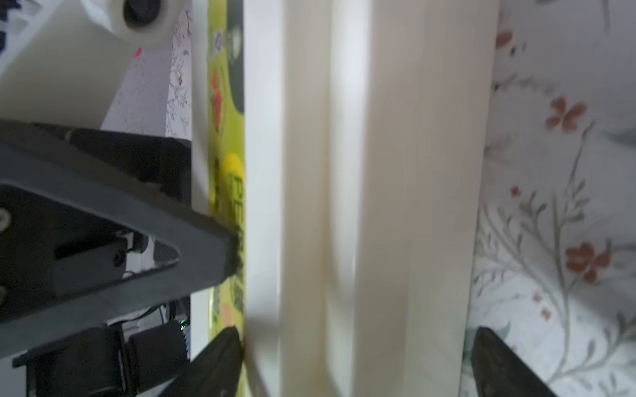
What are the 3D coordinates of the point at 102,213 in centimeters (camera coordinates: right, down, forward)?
(-5.6, 0.3, 8.9)

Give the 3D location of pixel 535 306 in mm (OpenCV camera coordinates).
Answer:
(87, 40, 112)

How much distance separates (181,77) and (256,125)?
418 millimetres

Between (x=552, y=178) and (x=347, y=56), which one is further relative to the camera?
(x=552, y=178)

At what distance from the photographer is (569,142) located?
9.8cm

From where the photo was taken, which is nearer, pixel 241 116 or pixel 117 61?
pixel 241 116

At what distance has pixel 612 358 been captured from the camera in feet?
0.310

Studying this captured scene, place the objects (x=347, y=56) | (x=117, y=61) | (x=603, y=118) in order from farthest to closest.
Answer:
(x=117, y=61) > (x=603, y=118) > (x=347, y=56)

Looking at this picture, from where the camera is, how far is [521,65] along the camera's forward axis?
108 mm

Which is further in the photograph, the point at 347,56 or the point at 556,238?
the point at 556,238

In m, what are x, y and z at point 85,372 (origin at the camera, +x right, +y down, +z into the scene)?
(-0.234, 0.165, 0.357)

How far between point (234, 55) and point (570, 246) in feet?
0.434

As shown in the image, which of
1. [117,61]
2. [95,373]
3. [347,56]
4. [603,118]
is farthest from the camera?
[95,373]

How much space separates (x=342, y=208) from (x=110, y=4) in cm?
9.9

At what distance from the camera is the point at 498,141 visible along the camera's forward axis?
0.385ft

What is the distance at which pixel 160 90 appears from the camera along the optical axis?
1.769 feet

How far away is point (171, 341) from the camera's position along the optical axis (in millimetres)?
402

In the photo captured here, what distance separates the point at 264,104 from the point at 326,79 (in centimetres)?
1.7

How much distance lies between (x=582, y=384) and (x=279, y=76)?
14.2 centimetres

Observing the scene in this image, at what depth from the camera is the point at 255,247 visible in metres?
0.090

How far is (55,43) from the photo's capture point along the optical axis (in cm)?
10.9

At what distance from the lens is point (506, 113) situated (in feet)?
0.374

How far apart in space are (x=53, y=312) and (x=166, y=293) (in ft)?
0.096
